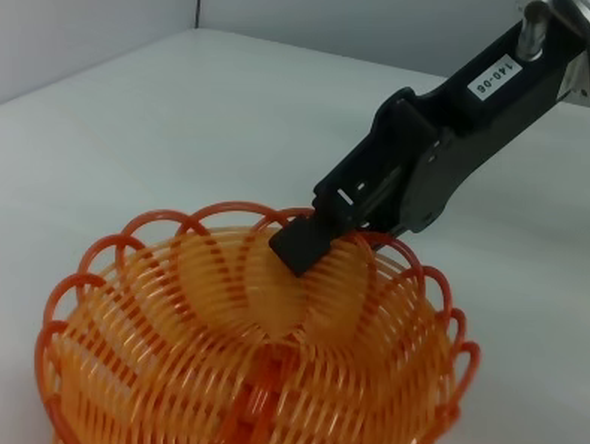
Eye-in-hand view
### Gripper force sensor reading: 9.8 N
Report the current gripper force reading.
9.8 N

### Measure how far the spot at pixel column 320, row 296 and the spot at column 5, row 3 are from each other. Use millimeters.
316 mm

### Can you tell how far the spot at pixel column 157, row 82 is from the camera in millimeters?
657 mm

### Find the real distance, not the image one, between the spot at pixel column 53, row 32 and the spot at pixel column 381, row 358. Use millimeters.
381 mm

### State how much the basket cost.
I can't tell the basket's price from a photo.

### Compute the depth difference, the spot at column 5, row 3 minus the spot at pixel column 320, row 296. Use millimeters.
202 mm

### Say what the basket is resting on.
A pale, smooth surface

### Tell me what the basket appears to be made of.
It seems to be made of woven plastic strands.

